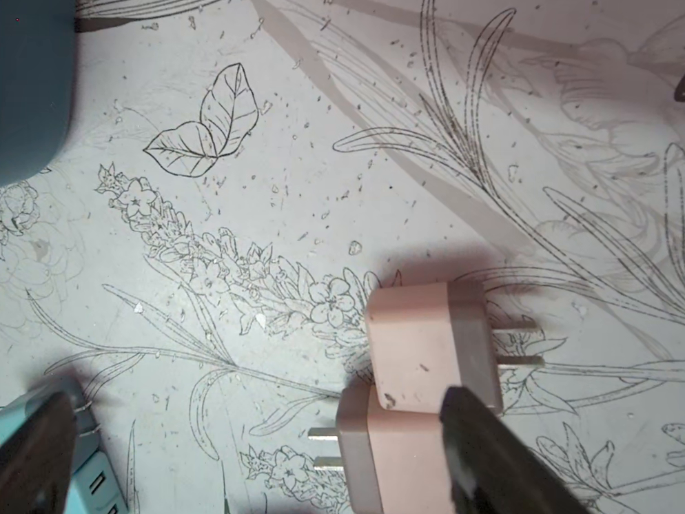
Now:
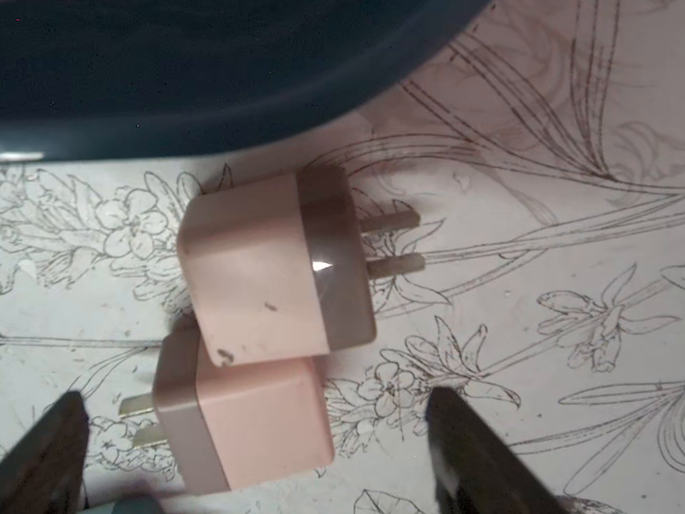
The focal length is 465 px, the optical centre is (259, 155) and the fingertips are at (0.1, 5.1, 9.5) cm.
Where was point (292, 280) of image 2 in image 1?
[440, 352]
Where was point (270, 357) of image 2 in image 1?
[421, 407]
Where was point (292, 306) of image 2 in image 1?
[439, 371]
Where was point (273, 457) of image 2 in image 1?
[417, 497]
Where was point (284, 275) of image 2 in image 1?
[435, 347]
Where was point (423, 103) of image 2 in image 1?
[544, 246]
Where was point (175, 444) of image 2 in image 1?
[347, 466]
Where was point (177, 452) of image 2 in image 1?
[348, 474]
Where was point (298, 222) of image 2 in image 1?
[446, 312]
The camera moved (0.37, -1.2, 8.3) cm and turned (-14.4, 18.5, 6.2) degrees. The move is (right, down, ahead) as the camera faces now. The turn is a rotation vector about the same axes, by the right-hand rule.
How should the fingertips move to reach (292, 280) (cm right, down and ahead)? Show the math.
In image 1: (440, 352)
Lens distortion: small, but non-square pixels can throw off triangulation
Depth by eye ≈ 11.4 cm
Right of the camera ≈ 0.8 cm
Down from the camera ≈ 2.9 cm
From the fingertips = (right, down, depth) - fingertips = (0.8, 2.9, 11.4) - (0.1, 5.1, 9.5) = (0.7, -2.2, 1.9) cm
Would closing now pinch that exact spot? no
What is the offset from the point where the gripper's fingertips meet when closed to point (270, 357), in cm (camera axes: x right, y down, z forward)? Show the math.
In image 1: (421, 407)
Lens distortion: small, but non-square pixels can throw off triangulation
Depth by eye ≈ 12.4 cm
Right of the camera ≈ 0.3 cm
Down from the camera ≈ 5.0 cm
From the fingertips = (right, down, depth) - fingertips = (0.3, 5.0, 12.4) - (0.1, 5.1, 9.5) = (0.2, -0.1, 2.9) cm
Would closing now pinch that exact spot? no
